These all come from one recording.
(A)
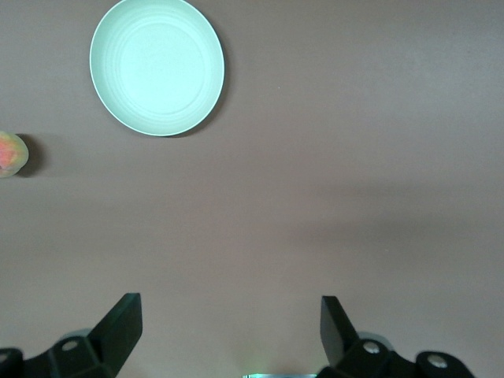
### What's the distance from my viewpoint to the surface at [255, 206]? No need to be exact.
59 centimeters

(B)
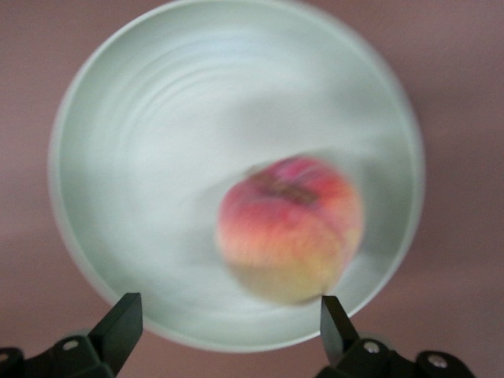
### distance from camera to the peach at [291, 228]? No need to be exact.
17 centimeters

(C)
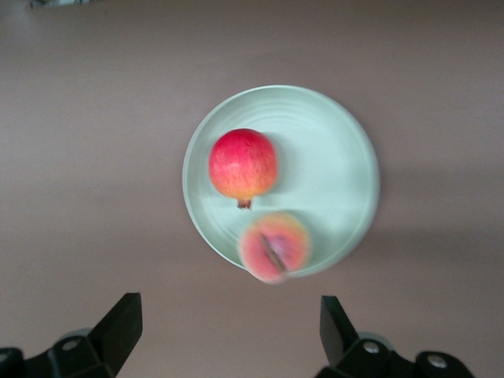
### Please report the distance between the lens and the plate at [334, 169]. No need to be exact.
36 centimeters

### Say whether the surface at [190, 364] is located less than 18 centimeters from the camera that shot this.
no

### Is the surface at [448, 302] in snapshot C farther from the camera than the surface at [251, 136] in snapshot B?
yes

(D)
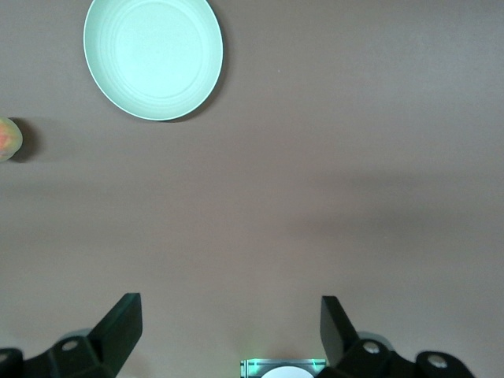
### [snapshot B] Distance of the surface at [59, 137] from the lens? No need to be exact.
19 centimeters

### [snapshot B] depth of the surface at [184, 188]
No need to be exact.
21 centimeters

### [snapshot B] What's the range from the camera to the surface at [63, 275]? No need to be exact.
25 centimeters

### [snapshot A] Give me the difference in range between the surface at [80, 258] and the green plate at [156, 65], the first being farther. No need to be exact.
9 centimeters

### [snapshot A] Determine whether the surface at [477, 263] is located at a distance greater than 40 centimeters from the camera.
yes

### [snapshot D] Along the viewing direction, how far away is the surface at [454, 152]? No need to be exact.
56 centimeters

